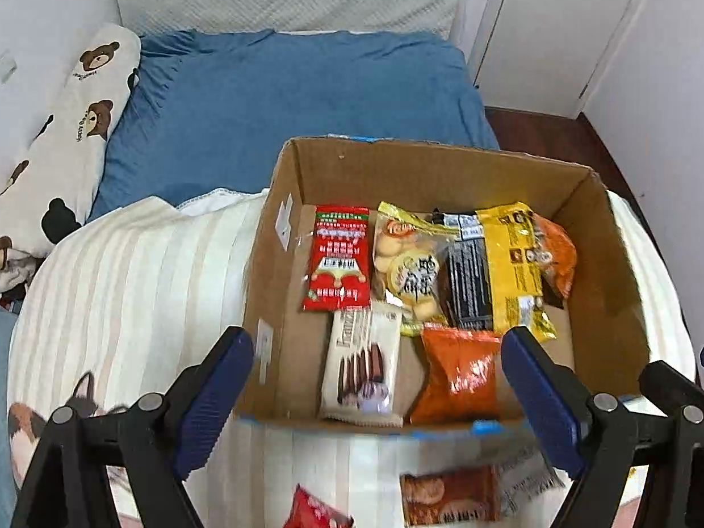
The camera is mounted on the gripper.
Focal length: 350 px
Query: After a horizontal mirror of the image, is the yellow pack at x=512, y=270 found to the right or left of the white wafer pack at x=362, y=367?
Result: left
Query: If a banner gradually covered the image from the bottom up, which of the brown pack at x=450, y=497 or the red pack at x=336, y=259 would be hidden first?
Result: the brown pack
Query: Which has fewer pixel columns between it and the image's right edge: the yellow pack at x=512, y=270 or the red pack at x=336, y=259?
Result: the yellow pack
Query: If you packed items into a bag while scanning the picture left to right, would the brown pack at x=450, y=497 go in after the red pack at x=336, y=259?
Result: yes
